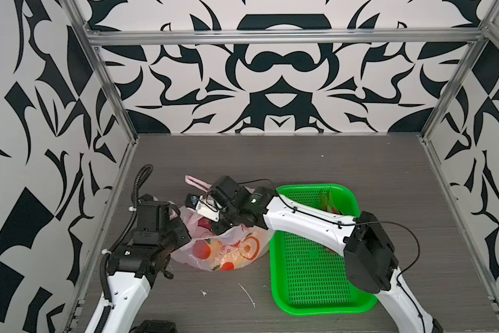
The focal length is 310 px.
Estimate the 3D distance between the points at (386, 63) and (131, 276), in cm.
99.1
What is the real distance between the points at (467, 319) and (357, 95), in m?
0.778
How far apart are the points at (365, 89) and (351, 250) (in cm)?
79.0
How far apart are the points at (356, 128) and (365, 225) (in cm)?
79.4
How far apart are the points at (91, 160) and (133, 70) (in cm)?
33.2
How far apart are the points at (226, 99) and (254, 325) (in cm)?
75.8
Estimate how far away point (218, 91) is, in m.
1.137
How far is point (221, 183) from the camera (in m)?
0.685
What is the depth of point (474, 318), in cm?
81.2
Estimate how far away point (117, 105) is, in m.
1.142
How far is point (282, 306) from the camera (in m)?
0.747
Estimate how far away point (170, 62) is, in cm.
104.1
